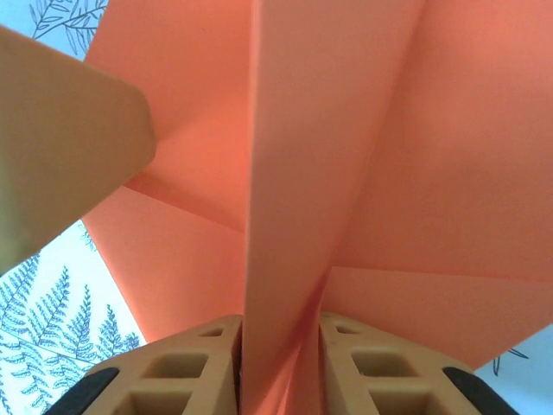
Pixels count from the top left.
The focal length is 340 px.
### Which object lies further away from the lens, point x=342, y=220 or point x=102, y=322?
point x=102, y=322

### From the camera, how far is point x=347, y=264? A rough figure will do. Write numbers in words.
nine centimetres

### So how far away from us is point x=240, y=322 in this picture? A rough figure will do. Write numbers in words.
nine centimetres

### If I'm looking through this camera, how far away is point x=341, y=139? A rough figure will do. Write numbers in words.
eight centimetres

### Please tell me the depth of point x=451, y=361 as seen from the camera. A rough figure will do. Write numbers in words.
seven centimetres

